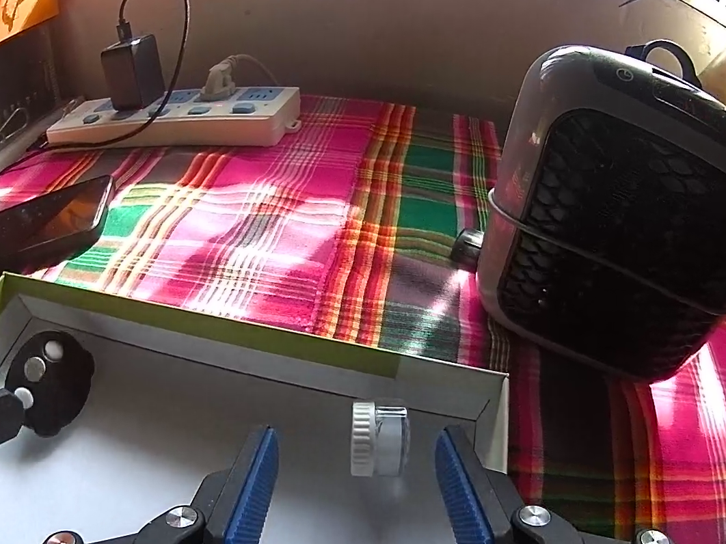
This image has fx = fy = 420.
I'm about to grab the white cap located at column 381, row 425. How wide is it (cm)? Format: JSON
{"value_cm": 1.8}
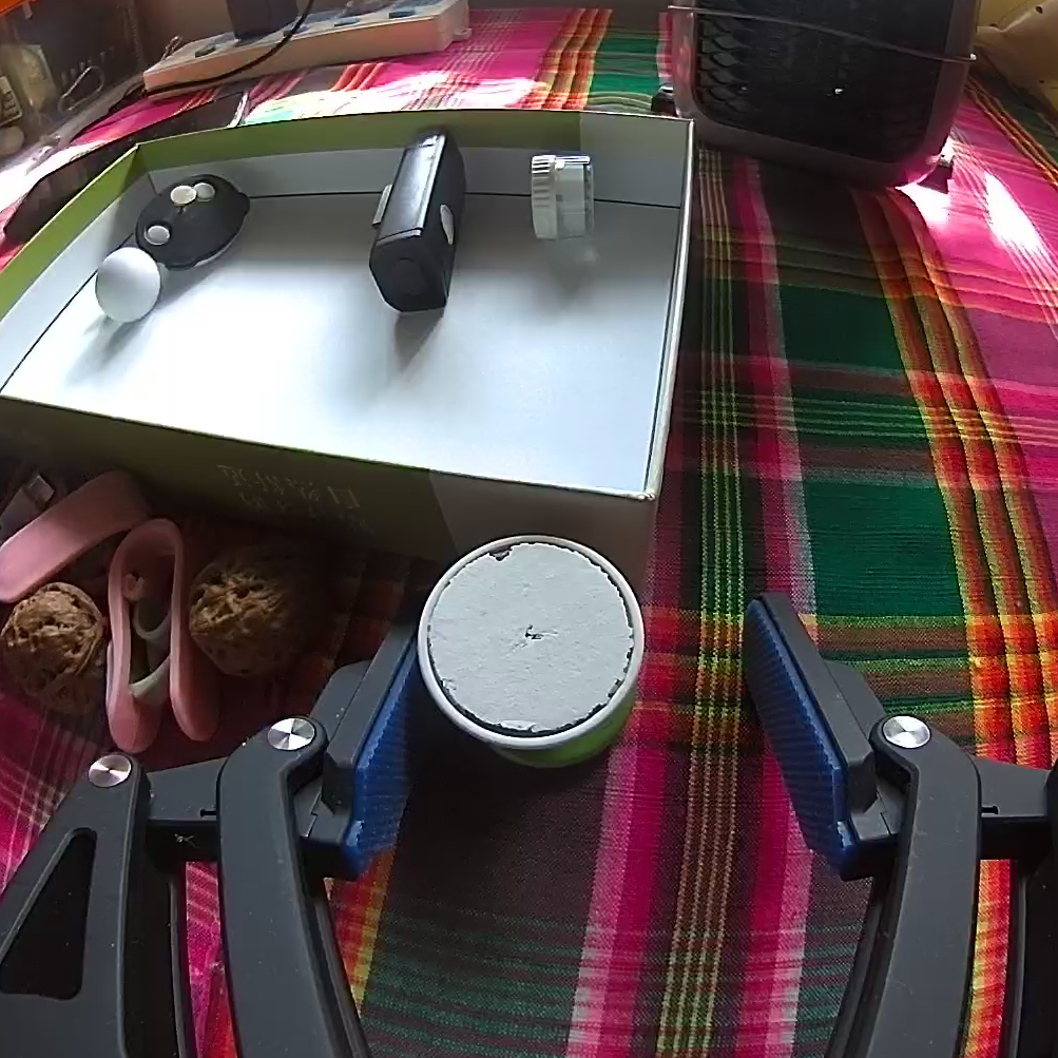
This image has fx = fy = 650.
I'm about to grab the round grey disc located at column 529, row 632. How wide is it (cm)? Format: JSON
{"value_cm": 3.0}
